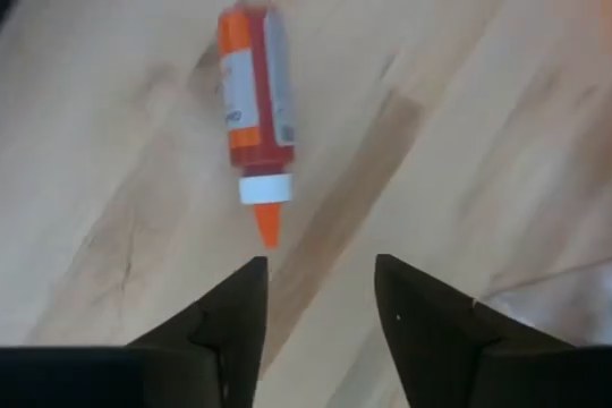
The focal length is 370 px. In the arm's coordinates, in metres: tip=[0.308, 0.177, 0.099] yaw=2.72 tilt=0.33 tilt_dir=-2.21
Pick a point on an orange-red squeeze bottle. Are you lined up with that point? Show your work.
Orange-red squeeze bottle: pixel (257, 103)
Spot straight below the gripper: (296, 234)
Gap right in the image ≈ -0.022 m
Gap up in the image ≈ 0.068 m
Image right, in the arm's axes = (cos(yaw), sin(yaw)) = (cos(2.72), sin(2.72)) = (-0.912, 0.409)
Image up, in the arm's axes = (-sin(yaw), cos(yaw)) = (-0.409, -0.912)
Move = gap right × image right + gap up × image up = -0.022 × (-0.912, 0.409) + 0.068 × (-0.409, -0.912) = (-0.008, -0.071) m
Target = tip + move = (0.308, 0.177) + (-0.008, -0.071) = (0.300, 0.106) m
Distance to move = √((-0.008)² + (-0.071)²) = 0.071 m
Lined up (within 0.02 m)? 0.071 ≥ 0.02, so no
